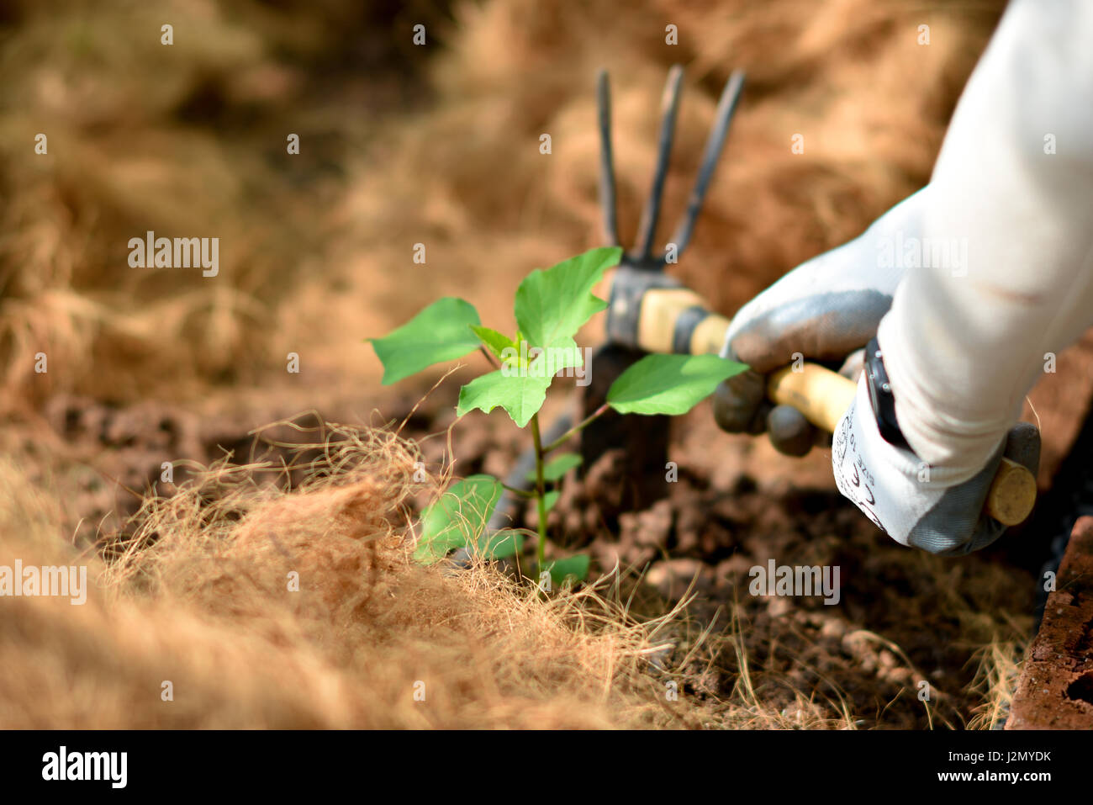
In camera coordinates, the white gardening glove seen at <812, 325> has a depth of 0.564 meters.
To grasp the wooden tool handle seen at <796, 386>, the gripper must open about 0.025 meters.
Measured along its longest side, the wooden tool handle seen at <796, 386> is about 0.240 meters.
